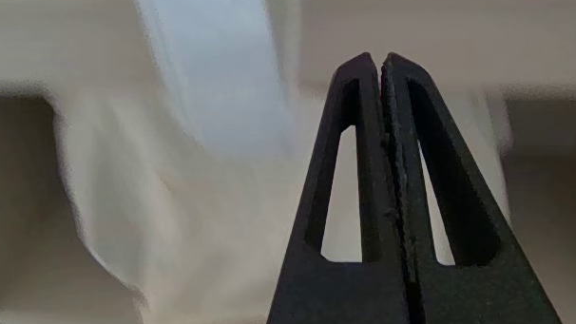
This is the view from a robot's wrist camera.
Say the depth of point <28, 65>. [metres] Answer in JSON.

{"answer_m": 0.528}

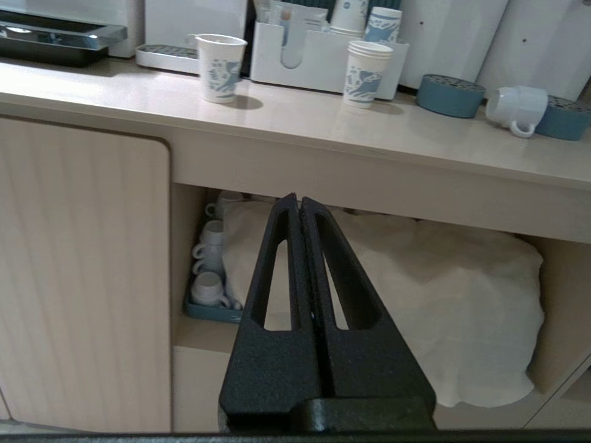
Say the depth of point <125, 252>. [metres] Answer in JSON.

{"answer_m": 0.658}

